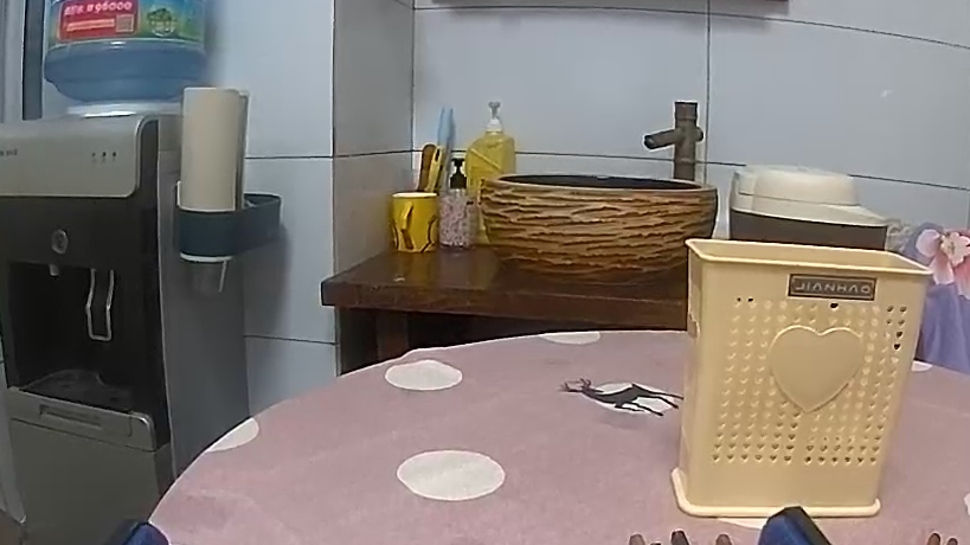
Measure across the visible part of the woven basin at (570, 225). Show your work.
True size ≈ 13.9 cm
Opposite edges: (598, 275), (599, 177)
Size in the image = √((599 - 598)² + (275 - 177)²) = 98 px
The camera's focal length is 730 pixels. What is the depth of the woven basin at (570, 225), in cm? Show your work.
Depth = focal length × true size / size in the image = 730 × 13.9 / 98 = 103.5 cm
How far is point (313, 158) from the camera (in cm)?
109.5
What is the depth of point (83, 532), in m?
1.014
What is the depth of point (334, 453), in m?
0.492
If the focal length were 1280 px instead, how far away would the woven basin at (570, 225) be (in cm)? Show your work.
Depth = focal length × true size / size in the image = 1280 × 13.9 / 98 = 181.6 cm
